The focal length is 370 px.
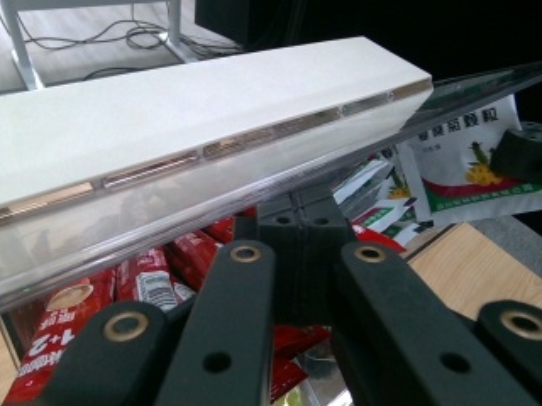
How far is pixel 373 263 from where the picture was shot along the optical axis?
7.5cm

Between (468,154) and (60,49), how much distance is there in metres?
2.17

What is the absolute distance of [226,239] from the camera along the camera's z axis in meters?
0.16

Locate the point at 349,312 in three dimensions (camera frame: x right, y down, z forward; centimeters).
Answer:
(1.7, 2.3, 7.8)

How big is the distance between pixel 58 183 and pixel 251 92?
0.344 feet

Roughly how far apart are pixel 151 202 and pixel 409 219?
16.3 cm

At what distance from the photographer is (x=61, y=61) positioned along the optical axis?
69.71 inches

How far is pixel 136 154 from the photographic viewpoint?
0.472ft

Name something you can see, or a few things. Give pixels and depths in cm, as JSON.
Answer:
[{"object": "white bar", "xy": [158, 127], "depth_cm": 15.8}]

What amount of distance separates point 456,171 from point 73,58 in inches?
81.58

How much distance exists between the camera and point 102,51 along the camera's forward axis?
191.3 centimetres

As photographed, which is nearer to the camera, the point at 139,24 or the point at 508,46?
the point at 508,46

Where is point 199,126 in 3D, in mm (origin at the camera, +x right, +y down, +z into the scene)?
(-32, -35, 164)

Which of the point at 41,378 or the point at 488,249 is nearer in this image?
the point at 41,378

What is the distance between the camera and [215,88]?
188mm

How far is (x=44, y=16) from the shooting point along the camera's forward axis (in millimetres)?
2050

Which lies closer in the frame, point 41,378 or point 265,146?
point 41,378

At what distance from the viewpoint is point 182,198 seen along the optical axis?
11.4 centimetres
